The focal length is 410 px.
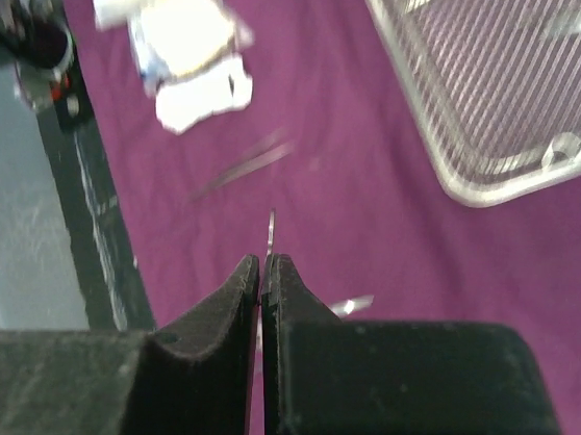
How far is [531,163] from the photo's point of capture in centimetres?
29.7

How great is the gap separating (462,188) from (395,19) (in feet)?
0.565

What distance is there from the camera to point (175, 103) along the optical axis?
42.2cm

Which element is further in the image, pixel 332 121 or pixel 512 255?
pixel 332 121

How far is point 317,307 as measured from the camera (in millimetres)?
92

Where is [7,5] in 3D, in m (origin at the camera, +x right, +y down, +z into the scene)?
(-0.290, -0.218, 0.411)

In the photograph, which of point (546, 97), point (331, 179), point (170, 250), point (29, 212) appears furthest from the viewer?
point (29, 212)

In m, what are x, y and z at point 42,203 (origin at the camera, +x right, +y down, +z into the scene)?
(-0.326, -0.018, 0.529)

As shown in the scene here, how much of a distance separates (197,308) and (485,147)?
11.28 inches

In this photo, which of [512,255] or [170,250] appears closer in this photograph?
[512,255]

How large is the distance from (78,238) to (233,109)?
0.259 m

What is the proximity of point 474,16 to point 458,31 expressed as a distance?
0.60 inches

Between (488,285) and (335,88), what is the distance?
0.671ft

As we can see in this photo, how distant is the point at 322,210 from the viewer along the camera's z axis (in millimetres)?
365

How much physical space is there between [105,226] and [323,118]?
0.288m

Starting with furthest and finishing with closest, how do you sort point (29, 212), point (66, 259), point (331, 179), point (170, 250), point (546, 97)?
1. point (29, 212)
2. point (66, 259)
3. point (170, 250)
4. point (331, 179)
5. point (546, 97)

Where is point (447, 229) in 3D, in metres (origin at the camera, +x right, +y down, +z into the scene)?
(0.121, 0.009, 0.318)

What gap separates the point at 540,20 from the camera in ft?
0.974

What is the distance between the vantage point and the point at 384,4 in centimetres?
34.4

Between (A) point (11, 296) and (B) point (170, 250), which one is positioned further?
(A) point (11, 296)

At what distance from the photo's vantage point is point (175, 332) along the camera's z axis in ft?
0.250

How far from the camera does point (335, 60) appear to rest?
0.362m

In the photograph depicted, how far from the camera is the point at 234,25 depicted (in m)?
0.399
